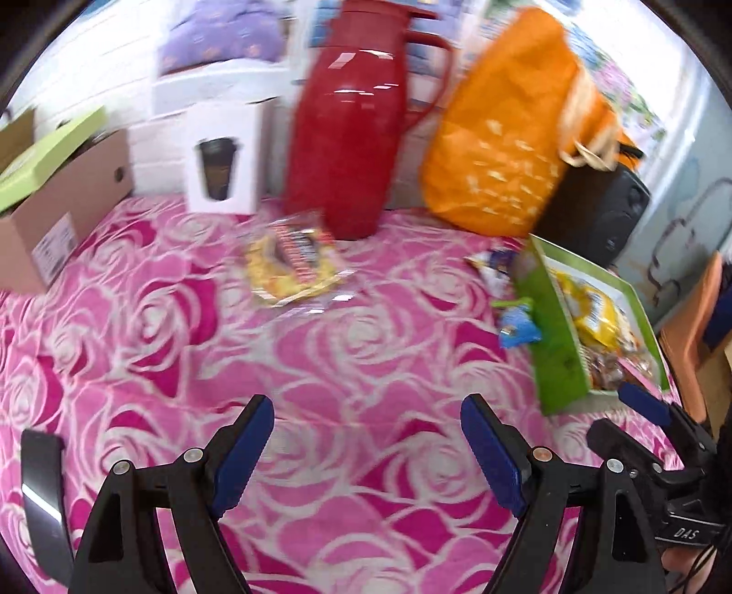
1. depth from camera for the rose-patterned bench near (x=320, y=365)
(in centimetres) Round it. Spell it out.
Twenty-one centimetres
2. depth from camera for the point at (x=520, y=171)
(in centimetres) Round it. Spell it out.
Thirty centimetres
3. depth from camera for the red thermos jug near (x=357, y=119)
(in centimetres) Round it. Spell it out.
Twenty-three centimetres
4. depth from camera for the point at (x=573, y=396)
(in centimetres) Round it. Spell it out.
Twenty centimetres
5. depth from camera for the point at (x=600, y=398)
(in centimetres) Round it. Spell it out.
Twenty centimetres
6. depth from camera for the point at (x=423, y=345)
(in centimetres) Round it. Spell it out.
Twenty-five centimetres
